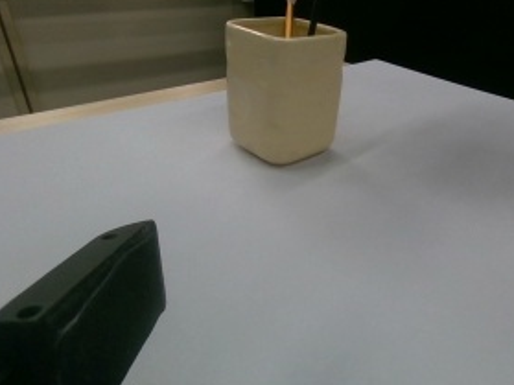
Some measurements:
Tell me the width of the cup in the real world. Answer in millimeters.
roughly 98 mm

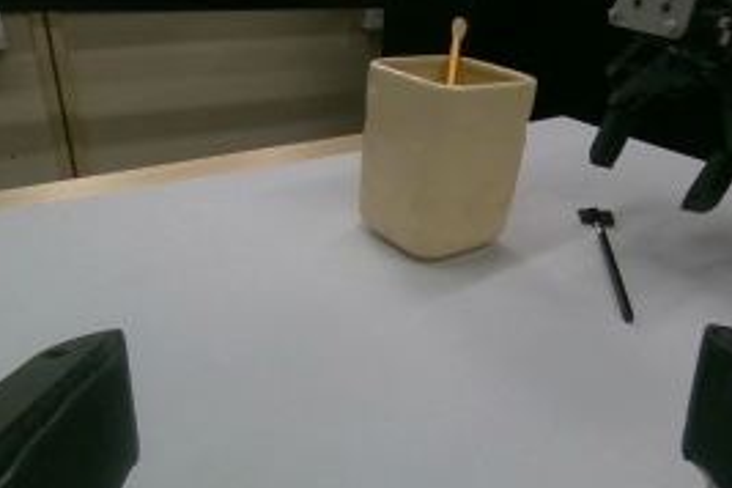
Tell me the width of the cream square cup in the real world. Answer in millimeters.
roughly 97 mm

